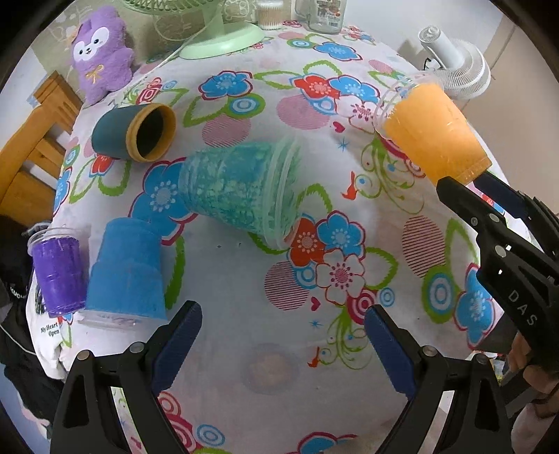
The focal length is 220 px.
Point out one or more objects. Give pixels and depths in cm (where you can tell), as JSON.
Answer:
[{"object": "purple cup", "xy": [59, 269]}, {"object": "blue cup", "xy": [128, 271], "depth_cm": 11.4}, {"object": "green cup", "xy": [241, 196], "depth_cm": 11.8}, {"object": "dark teal cup", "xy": [135, 134], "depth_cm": 14.5}]

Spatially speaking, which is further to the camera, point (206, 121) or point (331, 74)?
point (331, 74)

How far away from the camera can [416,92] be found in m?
0.093

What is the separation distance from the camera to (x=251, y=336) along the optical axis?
0.153 m

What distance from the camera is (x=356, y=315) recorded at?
0.515 ft

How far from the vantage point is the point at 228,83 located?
22.6 cm

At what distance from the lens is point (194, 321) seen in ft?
0.337

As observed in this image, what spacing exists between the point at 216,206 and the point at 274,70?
0.247m

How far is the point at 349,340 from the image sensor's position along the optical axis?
0.152 metres

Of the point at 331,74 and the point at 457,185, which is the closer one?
the point at 457,185

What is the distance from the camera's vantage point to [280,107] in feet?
0.691

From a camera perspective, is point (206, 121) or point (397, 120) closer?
point (397, 120)

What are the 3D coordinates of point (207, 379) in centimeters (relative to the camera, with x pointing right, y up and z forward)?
(-6.1, -11.2, 14.3)

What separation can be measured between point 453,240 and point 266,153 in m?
0.204

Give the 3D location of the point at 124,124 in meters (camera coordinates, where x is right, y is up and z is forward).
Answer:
(-0.153, 0.116, 0.144)

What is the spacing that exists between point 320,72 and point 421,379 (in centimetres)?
34.5

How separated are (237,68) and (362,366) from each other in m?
0.398

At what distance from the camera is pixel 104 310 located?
9.3 centimetres
